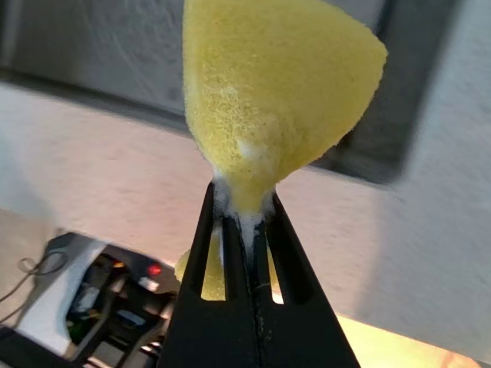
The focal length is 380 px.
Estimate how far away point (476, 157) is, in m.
0.26
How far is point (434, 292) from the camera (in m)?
0.28
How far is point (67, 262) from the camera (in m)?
1.03
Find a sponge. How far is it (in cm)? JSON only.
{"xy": [278, 91], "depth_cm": 9.3}
